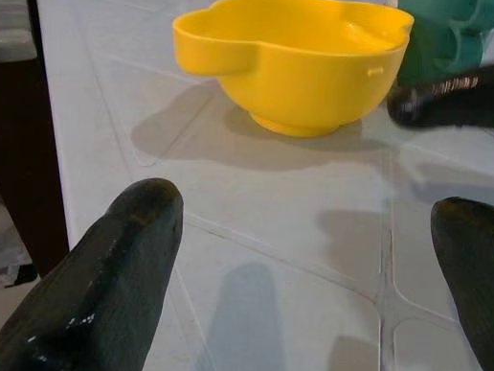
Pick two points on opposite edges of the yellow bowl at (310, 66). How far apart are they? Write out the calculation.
True size ~ 10.8 cm
Edges: (175, 50), (394, 77)
Size in pixels = sqrt((394 - 175)**2 + (77 - 50)**2) = 221 px
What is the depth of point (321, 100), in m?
0.186
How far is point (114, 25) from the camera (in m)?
0.329
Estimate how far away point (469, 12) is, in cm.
22.6
